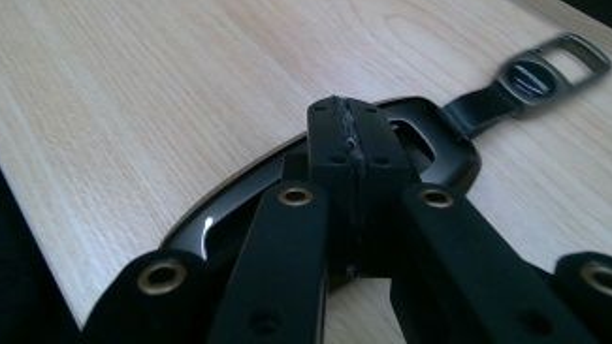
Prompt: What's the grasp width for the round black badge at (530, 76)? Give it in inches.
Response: 0.6 in.

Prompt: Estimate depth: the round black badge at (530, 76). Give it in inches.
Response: 5.3 in.

